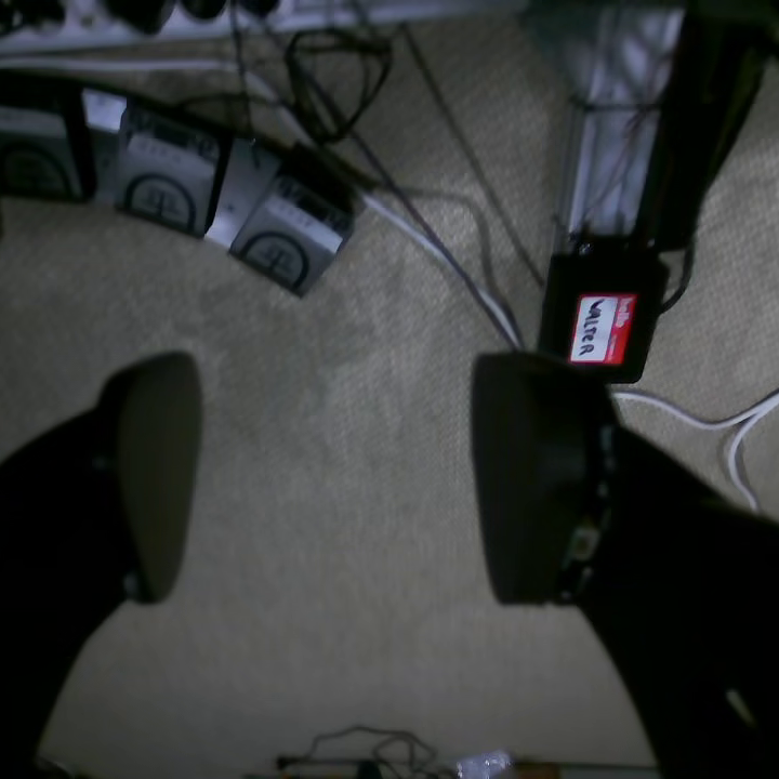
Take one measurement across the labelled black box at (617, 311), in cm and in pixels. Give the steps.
Actual size ≈ 9.2 cm
Opposite edges: (545, 295), (657, 320)
Size in pixels = √((657 - 545)² + (320 - 295)²) = 115 px
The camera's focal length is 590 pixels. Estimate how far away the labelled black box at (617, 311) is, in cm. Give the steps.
Distance from the camera = focal length · actual size / size in pixels = 590 · 9.2 / 115 = 47.2 cm
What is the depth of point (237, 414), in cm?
65.8
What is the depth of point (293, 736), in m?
1.054
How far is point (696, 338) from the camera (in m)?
0.570
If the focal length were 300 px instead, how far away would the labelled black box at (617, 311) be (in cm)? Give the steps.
Distance from the camera = focal length · actual size / size in pixels = 300 · 9.2 / 115 = 24.0 cm
